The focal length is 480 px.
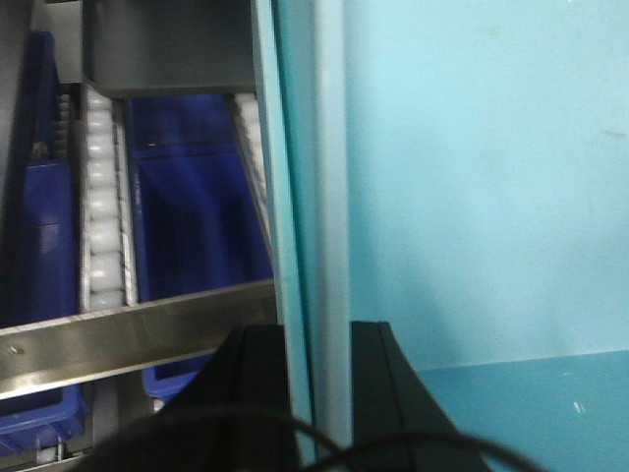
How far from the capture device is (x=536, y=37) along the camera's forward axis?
18.8cm

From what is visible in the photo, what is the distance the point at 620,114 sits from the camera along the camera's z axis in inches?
7.97

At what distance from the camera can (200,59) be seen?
50.1cm

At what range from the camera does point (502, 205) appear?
0.19 meters

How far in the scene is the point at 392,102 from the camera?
0.18 meters

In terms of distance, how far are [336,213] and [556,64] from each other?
153 millimetres

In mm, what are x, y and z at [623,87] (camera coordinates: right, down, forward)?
(132, -53, 200)

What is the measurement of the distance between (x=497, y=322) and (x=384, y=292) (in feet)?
0.17

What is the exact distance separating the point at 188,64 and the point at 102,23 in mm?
106

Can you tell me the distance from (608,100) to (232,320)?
0.915 ft

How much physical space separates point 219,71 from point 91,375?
307mm

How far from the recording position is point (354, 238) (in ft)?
0.60

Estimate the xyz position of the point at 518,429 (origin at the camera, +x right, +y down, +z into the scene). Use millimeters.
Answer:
(81, 81, 184)

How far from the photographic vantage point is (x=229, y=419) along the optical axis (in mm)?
77

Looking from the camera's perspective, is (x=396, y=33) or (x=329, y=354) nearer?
(x=329, y=354)

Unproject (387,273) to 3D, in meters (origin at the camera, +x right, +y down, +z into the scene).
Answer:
(0.033, 0.023, 0.189)

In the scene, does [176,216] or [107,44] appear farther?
[176,216]

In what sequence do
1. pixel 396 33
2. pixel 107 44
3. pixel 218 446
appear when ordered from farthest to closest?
pixel 107 44
pixel 396 33
pixel 218 446

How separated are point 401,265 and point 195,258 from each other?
86.7 cm

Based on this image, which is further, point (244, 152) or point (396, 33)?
point (244, 152)

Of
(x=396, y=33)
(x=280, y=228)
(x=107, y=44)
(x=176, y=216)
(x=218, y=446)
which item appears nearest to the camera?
(x=218, y=446)

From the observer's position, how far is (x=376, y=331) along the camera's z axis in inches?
4.01

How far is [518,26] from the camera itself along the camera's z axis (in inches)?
7.31
